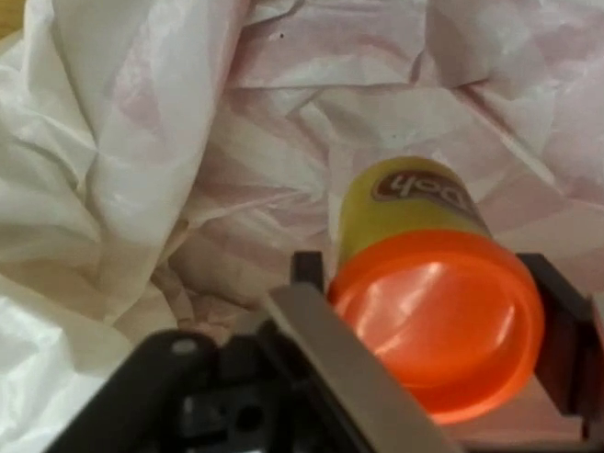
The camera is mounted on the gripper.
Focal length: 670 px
<question>depth check: the point at (52, 370) beyond the small tub at (442, 314)?
A: Yes
B: No</question>
<answer>A</answer>
<question>depth check: the point at (373, 37) beyond the point at (490, 165)?
A: Yes
B: No</question>
<answer>B</answer>
<question>depth check: the point at (5, 155) beyond the point at (4, 283)?
A: No
B: Yes</question>
<answer>B</answer>
